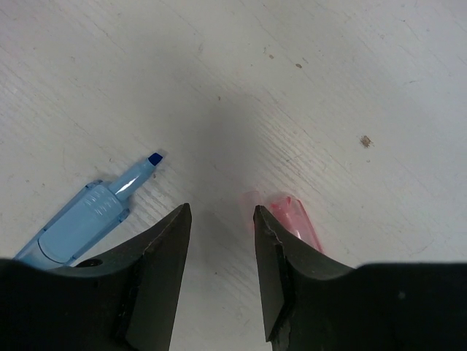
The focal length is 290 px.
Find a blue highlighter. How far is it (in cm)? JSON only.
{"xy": [99, 208], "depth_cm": 14.7}
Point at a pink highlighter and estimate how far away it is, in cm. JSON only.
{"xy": [286, 208], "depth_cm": 15.6}
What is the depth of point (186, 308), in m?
0.17
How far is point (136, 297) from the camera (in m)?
0.07
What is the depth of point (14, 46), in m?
0.14
